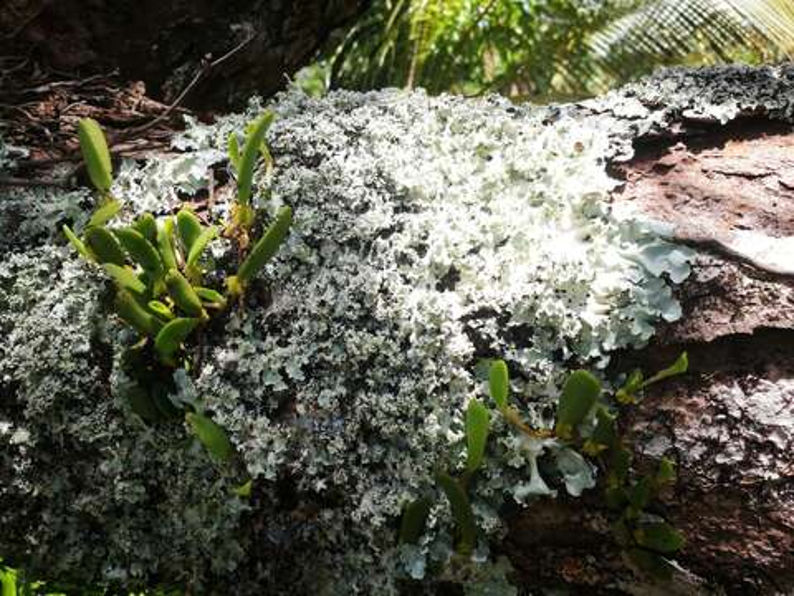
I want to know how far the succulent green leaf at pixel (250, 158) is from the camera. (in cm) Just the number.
42
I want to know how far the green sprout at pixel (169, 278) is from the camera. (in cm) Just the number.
41
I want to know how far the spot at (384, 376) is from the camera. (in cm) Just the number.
41
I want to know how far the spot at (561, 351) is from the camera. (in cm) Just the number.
41
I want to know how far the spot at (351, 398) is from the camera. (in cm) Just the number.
41
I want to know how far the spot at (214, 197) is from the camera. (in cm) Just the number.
45
